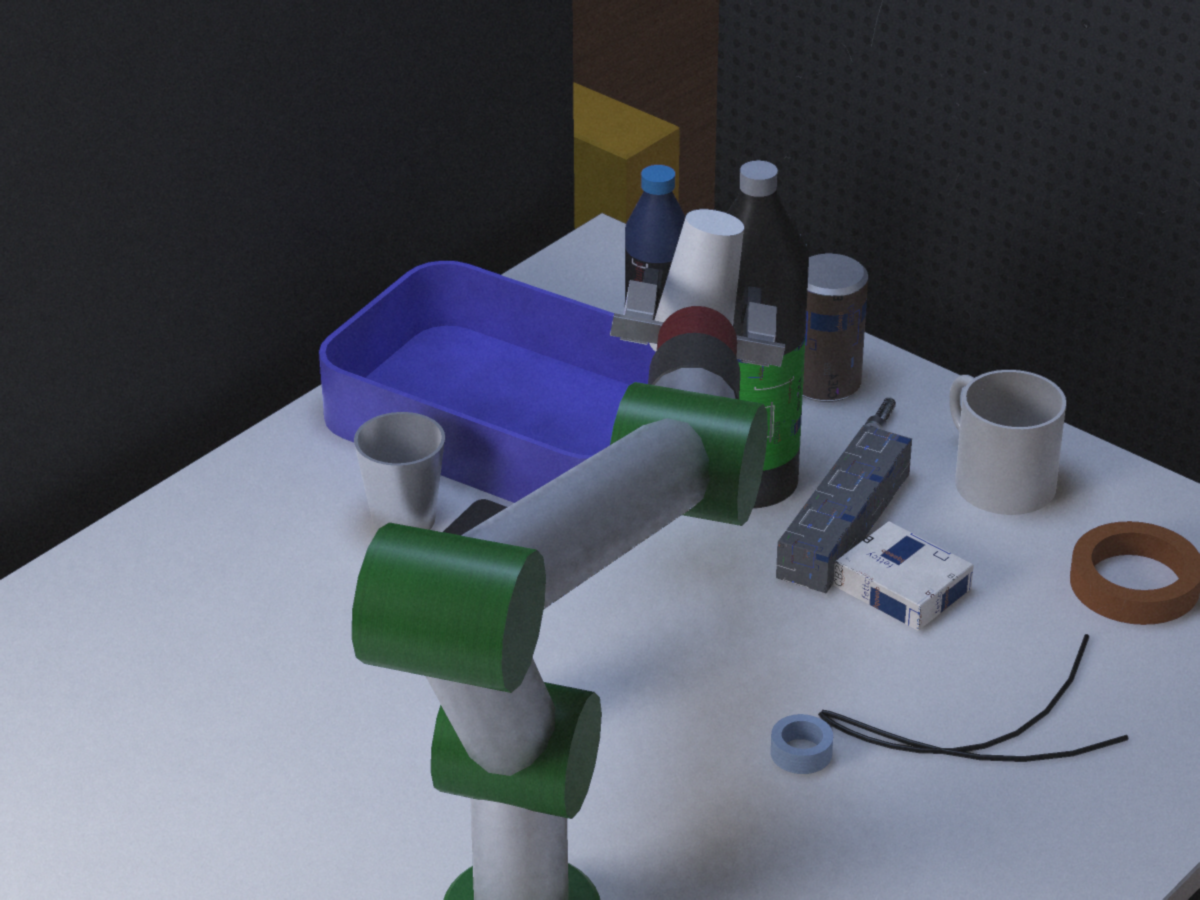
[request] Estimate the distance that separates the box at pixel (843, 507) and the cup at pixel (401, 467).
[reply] 37 centimeters
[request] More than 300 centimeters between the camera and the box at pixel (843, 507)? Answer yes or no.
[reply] no
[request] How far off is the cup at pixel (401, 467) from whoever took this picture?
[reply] 237 centimeters
